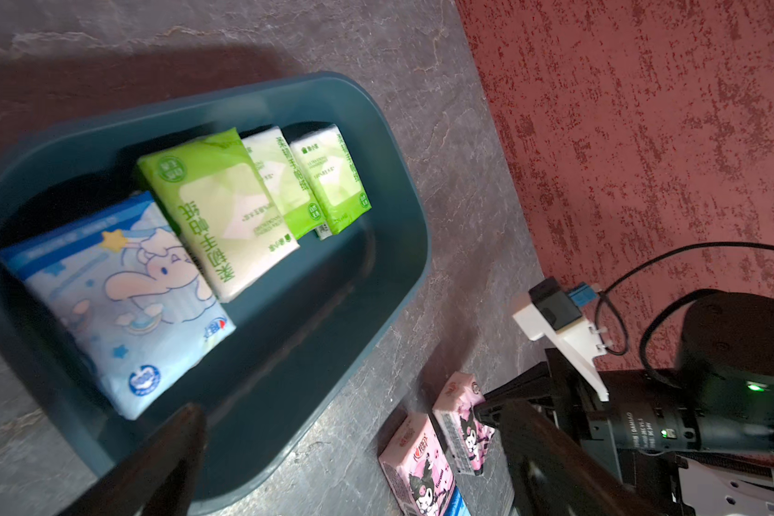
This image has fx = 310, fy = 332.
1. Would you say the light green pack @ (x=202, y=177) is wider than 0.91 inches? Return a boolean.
True
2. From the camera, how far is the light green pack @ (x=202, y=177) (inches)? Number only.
6.1
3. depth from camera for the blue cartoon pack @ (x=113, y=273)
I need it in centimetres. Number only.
12.3
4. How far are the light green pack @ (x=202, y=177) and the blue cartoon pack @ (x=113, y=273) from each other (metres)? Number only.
0.056
